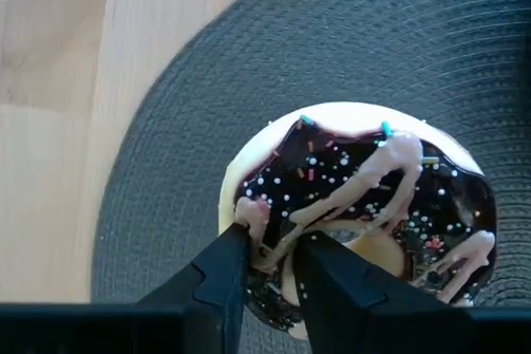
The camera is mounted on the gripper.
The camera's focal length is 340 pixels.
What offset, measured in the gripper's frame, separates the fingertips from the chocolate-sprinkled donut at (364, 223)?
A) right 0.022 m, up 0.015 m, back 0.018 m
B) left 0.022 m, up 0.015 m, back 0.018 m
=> A)
